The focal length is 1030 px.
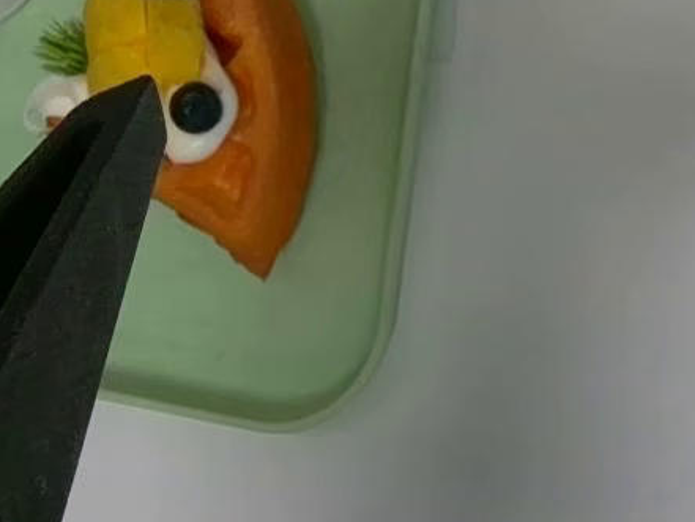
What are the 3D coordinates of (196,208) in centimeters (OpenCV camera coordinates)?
(-4.0, -1.5, 28.1)

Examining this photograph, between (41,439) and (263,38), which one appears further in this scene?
(263,38)

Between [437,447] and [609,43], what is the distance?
0.402 ft

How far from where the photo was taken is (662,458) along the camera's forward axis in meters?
0.269

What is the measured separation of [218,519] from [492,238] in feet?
0.382

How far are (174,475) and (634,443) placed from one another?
137mm

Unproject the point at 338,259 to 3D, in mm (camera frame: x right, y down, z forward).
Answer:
(-2, -1, 301)

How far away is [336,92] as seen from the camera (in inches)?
11.88

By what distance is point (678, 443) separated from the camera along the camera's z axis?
0.268 m

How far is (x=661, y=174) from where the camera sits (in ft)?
0.885

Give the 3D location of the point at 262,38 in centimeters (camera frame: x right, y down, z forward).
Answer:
(-2.2, -5.9, 27.2)

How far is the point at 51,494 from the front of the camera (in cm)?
9.5

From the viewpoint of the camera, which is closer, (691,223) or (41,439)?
(41,439)

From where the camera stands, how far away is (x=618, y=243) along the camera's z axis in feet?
0.898

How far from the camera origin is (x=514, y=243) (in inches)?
11.19

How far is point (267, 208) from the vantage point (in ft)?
0.913

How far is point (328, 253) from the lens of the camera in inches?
11.90

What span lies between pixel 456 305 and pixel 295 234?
0.172 ft

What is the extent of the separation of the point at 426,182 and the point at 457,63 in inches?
1.39

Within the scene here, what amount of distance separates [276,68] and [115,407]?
0.122 m
